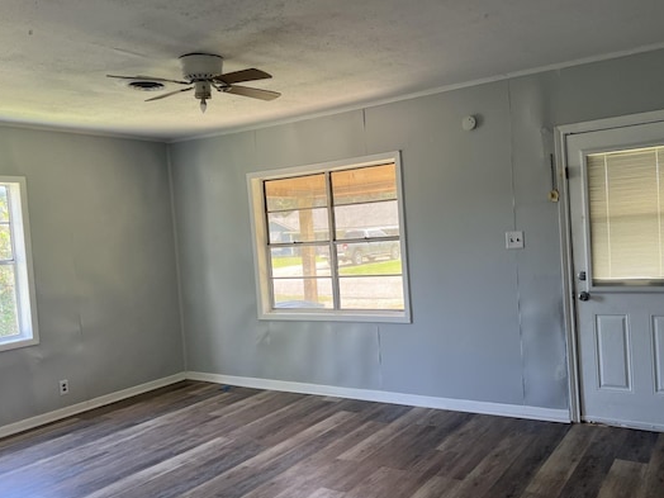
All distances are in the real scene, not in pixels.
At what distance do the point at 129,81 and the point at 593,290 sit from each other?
327 centimetres

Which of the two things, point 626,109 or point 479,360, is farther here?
point 479,360

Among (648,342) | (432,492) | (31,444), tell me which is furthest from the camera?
(31,444)

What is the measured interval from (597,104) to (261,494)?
10.5 ft

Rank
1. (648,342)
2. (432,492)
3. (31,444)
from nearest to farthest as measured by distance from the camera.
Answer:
(432,492) → (648,342) → (31,444)

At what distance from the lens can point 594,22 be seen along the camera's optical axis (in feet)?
10.0

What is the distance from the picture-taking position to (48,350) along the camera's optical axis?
499cm

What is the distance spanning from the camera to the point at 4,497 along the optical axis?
350 centimetres

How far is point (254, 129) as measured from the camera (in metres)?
5.44

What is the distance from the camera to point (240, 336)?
5.72 meters

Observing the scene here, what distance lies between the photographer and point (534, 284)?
4.08 meters

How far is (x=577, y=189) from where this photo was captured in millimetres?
3876

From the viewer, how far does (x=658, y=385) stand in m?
3.67

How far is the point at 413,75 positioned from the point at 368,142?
3.01ft

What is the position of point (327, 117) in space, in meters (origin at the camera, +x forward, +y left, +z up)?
(4.99, 0.03, 1.12)

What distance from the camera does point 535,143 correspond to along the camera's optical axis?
4.02 m

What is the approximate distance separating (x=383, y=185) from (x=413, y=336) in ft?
4.13

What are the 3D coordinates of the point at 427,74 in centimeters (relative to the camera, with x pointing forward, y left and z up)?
(394, -65, 118)

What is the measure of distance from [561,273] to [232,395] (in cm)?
312

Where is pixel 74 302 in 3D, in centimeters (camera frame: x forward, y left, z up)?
(521, 226, -47)

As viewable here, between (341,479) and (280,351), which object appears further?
(280,351)

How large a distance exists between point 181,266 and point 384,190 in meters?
2.46

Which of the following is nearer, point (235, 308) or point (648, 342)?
point (648, 342)
